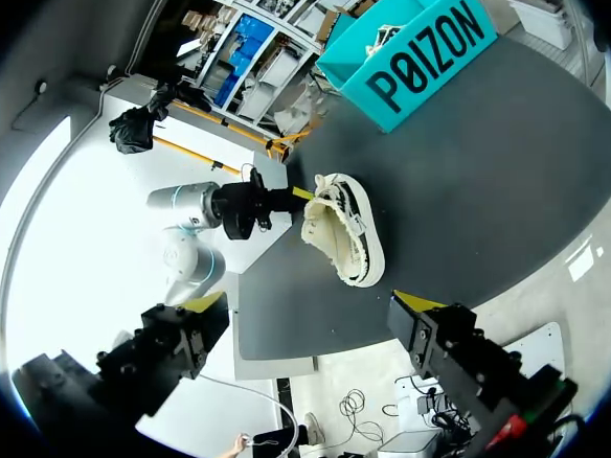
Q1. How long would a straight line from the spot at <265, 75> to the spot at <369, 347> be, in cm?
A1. 246.8 cm

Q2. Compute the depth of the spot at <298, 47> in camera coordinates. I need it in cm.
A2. 168.5 cm

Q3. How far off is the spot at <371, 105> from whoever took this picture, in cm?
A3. 36.6 cm

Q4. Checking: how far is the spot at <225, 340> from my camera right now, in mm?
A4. 1374 mm

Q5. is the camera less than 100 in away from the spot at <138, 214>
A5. yes

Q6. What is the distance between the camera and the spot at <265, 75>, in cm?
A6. 181.5 cm

